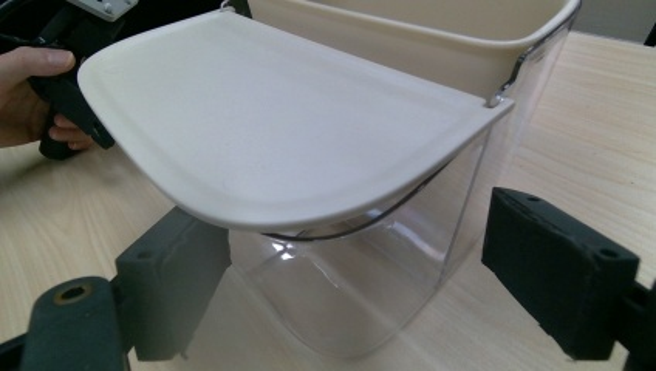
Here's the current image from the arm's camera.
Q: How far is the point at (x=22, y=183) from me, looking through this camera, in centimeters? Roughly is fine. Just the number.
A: 31
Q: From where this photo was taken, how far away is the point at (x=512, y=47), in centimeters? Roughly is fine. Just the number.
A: 10
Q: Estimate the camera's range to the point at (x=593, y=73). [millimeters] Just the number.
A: 335
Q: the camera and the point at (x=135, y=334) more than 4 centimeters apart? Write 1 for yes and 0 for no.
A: 1
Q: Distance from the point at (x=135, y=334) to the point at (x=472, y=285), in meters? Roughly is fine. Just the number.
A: 0.18
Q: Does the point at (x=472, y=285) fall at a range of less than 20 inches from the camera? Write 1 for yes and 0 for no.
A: 1
